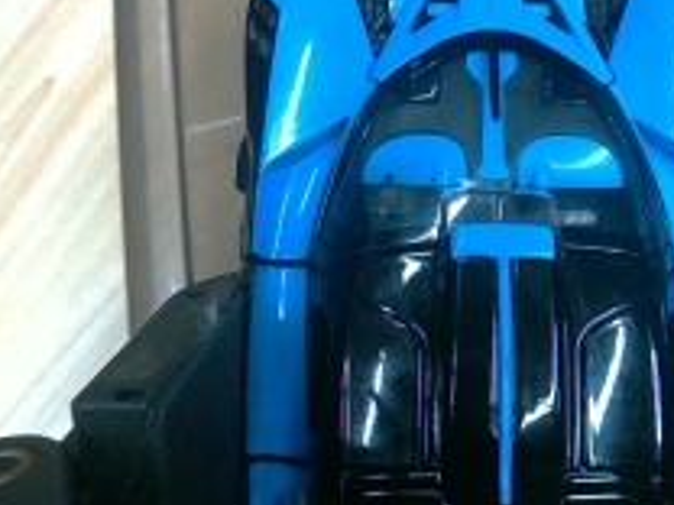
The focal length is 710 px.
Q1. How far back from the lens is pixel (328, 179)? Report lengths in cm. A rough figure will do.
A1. Roughly 9 centimetres.

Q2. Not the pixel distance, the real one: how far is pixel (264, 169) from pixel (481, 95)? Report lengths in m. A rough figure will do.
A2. Roughly 0.03 metres.

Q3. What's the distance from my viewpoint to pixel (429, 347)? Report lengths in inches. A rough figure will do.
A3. Roughly 3 inches.

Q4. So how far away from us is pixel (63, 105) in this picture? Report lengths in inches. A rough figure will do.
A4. Roughly 11 inches.

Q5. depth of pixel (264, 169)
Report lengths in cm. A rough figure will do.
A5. Roughly 9 centimetres.

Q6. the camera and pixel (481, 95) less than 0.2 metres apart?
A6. Yes.

